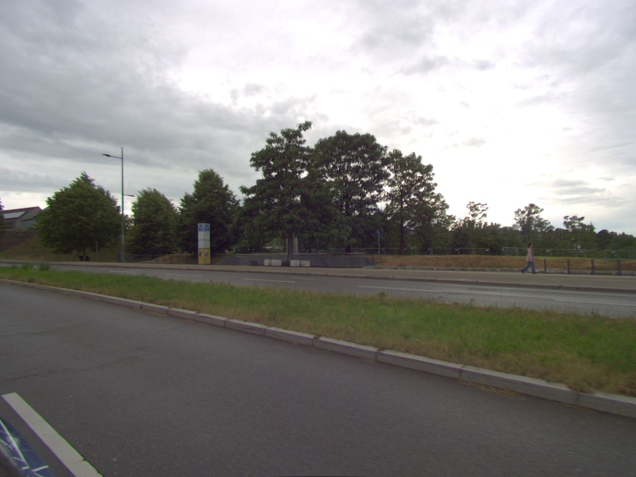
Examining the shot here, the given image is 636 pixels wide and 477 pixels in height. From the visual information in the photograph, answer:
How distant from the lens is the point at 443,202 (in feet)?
178

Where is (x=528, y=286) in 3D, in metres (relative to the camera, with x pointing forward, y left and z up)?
(13.65, -7.29, -1.60)

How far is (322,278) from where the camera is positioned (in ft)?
59.4

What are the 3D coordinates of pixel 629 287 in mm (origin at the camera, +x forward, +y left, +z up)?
(11937, -9472, -1458)

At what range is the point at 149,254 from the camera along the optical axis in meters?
48.1

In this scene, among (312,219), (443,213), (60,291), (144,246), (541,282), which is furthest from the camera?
(443,213)

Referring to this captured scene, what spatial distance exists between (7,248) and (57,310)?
55431 millimetres

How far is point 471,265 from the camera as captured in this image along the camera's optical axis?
1035 inches

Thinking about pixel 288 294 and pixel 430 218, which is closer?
pixel 288 294

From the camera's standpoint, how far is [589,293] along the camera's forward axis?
11351 millimetres

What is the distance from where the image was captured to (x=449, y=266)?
26.6 meters

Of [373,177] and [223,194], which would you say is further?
[373,177]

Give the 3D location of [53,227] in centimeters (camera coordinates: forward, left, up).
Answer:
(4284, 2835, 117)

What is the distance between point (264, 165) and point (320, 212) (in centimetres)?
610

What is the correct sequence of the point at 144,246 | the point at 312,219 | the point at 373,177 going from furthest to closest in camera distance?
the point at 144,246 → the point at 373,177 → the point at 312,219

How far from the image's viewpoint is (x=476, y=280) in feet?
48.4

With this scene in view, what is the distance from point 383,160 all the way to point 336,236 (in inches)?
671

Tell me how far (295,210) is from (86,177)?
37699mm

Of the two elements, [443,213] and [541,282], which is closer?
[541,282]

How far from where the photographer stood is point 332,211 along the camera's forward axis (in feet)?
102

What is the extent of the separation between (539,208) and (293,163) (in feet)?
138

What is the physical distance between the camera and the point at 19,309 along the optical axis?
30.9 ft

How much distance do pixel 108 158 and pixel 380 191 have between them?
25906 mm
